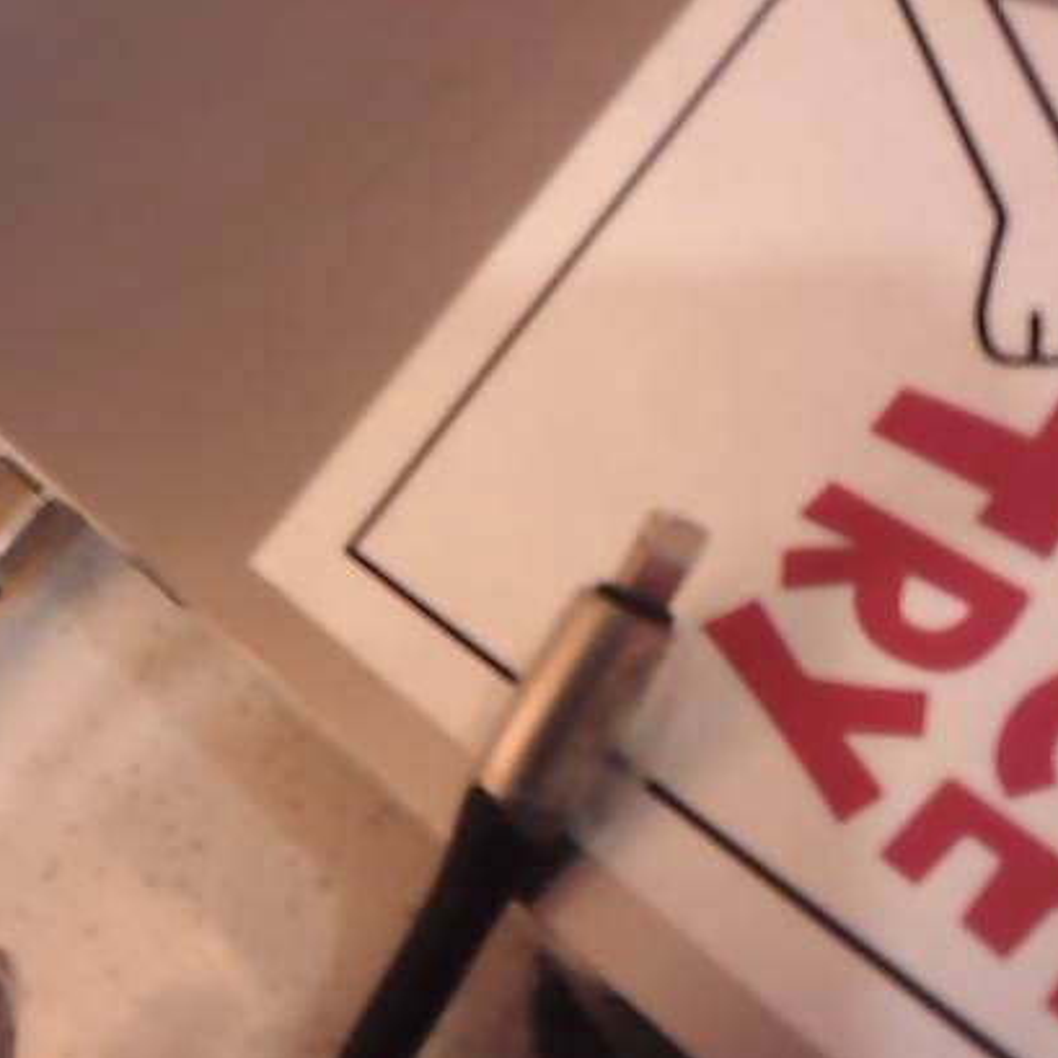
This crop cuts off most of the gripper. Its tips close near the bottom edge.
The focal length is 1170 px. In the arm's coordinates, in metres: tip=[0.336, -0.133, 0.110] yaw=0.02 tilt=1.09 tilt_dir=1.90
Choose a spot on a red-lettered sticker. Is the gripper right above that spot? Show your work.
Red-lettered sticker: pixel (963, 658)
Where the gripper would land: (409, 1042)
Error right in the picture ≈ 0.056 m
Error up in the picture ≈ 0.022 m
Picture right, in the arm's axes = (cos(yaw), sin(yaw)) = (cos(0.02), sin(0.02)) = (1.000, 0.020)
Picture up, in the arm's axes = (-sin(yaw), cos(yaw)) = (-0.020, 1.000)
Move = error right × picture right + error up × picture up = 0.056 × (1.000, 0.020) + 0.022 × (-0.020, 1.000) = (0.056, 0.023) m
Goal = tip + move = (0.336, -0.133) + (0.056, 0.023) = (0.392, -0.110) m
Length of the move = √(0.056² + 0.023²) = 0.061 m
Lined up (within 0.02 m)? 0.061 ≥ 0.02, so no
